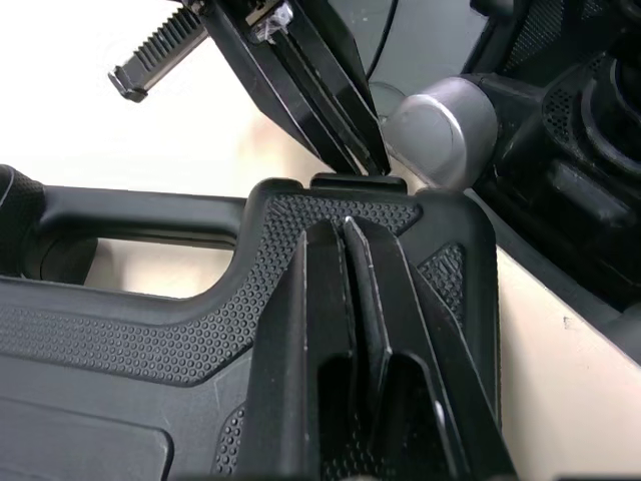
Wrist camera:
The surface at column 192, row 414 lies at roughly 8.7 centimeters from the camera.
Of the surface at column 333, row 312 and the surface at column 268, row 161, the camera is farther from the surface at column 268, row 161.
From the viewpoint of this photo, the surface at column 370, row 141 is 13.8 centimeters away.
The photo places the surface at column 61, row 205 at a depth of 14.5 centimeters.
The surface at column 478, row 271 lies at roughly 10.0 centimeters from the camera.
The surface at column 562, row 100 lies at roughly 25.7 centimeters from the camera.
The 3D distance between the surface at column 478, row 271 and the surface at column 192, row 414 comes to 7.6 centimeters.
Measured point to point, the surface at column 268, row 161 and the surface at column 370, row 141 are 6.4 centimeters apart.
